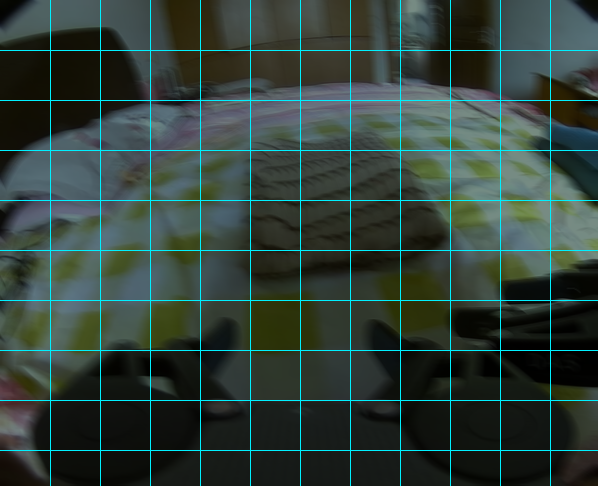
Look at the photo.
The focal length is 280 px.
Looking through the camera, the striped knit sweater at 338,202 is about 10.0 inches away.
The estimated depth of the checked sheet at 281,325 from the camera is 8.4 inches.
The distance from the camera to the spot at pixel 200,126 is 32.0 inches.
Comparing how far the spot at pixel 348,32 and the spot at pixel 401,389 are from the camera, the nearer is the spot at pixel 401,389.
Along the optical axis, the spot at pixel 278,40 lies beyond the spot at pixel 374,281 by 58.5 inches.
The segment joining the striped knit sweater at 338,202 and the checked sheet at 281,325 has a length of 4.8 inches.
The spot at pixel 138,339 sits 8.4 inches from the camera.
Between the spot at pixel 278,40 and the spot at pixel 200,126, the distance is 63.0 inches.
